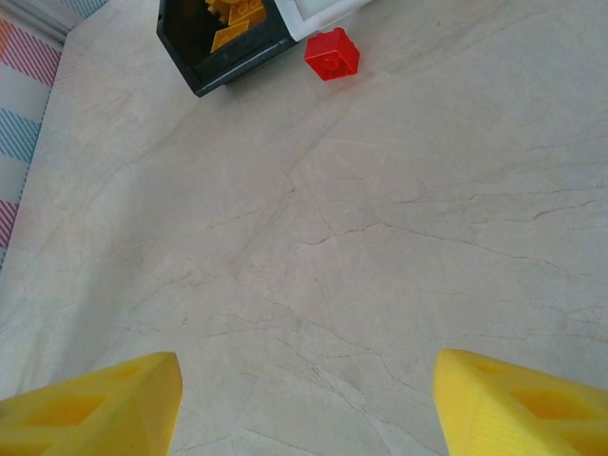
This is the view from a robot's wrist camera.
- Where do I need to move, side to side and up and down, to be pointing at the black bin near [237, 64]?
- The offset is 59 mm left and 58 mm up.
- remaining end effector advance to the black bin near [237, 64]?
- Around 300 mm to go.
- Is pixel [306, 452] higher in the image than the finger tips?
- No.
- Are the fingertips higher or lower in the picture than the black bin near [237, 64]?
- In the picture, the fingertips appear lower than the black bin near [237, 64].
